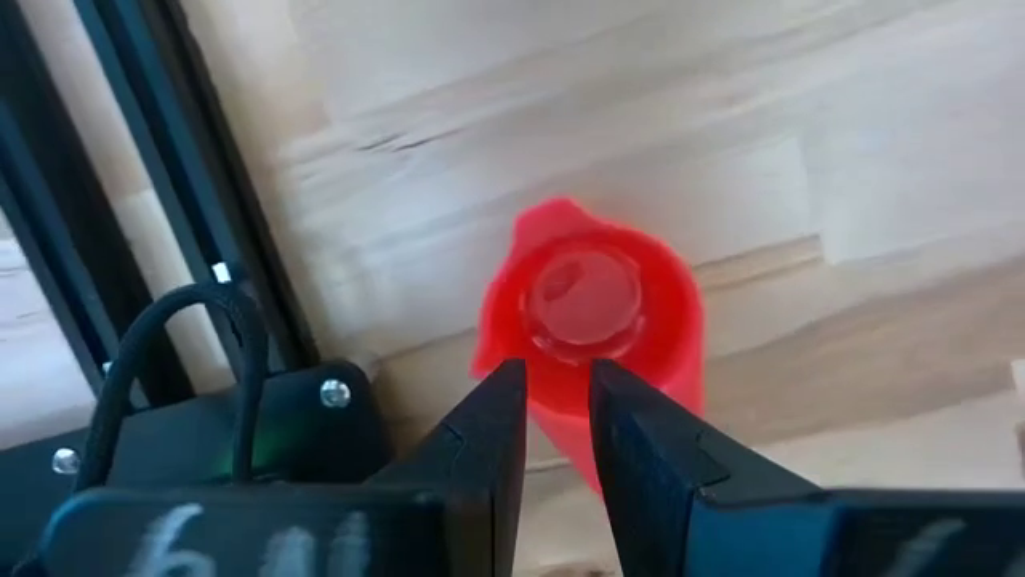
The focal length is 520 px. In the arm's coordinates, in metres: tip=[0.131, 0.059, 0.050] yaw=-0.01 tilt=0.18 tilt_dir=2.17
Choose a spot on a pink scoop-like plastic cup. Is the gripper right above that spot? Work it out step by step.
Pink scoop-like plastic cup: at (594, 313)
Where the gripper would land: (566, 321)
Gap right in the picture: about 0.009 m
Gap up in the picture: about 0.002 m
Picture right, in the arm's axes = (cos(yaw), sin(yaw)) = (cos(-0.01), sin(-0.01)) = (1.000, -0.010)
Picture up, in the arm's axes = (-sin(yaw), cos(yaw)) = (0.010, 1.000)
Move = gap right * picture right + gap up * picture up = 0.009 * (1.000, -0.010) + 0.002 * (0.010, 1.000) = (0.009, 0.002) m
New position = tip + move = (0.131, 0.059) + (0.009, 0.002) = (0.140, 0.061) m
Length of the move = sqrt(0.009^2 + 0.002^2) = 0.009 m
Lined up (within 0.02 m)? 0.009 < 0.02, so yes
